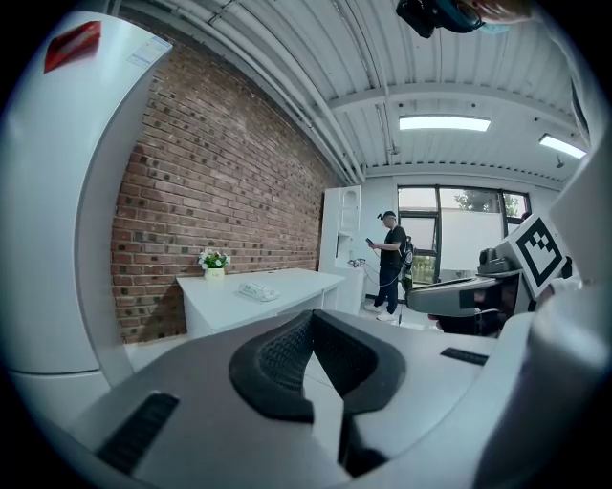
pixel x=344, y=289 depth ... 185.1 centimetres
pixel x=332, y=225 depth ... 199.2 centimetres
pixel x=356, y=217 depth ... 184.2 centimetres
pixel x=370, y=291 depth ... 270.0 centimetres
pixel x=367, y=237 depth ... 285.5 centimetres
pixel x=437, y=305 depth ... 12.0 centimetres
